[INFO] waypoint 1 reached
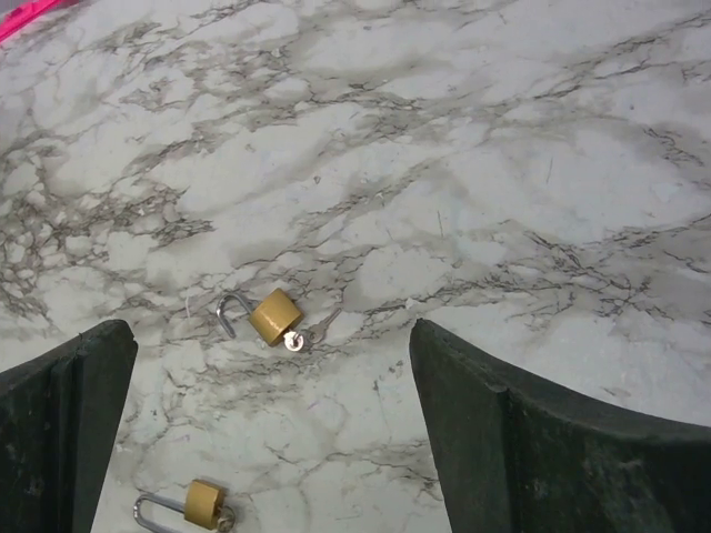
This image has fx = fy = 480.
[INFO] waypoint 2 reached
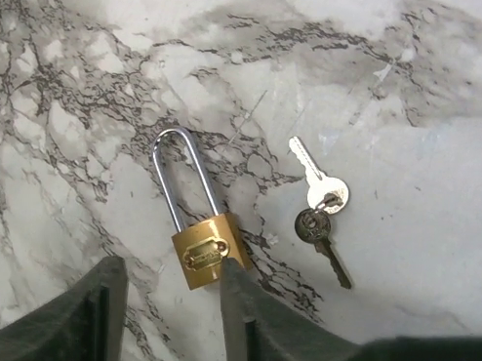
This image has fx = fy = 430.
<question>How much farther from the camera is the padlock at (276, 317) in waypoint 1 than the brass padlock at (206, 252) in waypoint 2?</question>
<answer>7.8in.</answer>
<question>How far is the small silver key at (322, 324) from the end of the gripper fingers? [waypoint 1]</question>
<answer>9.1in.</answer>
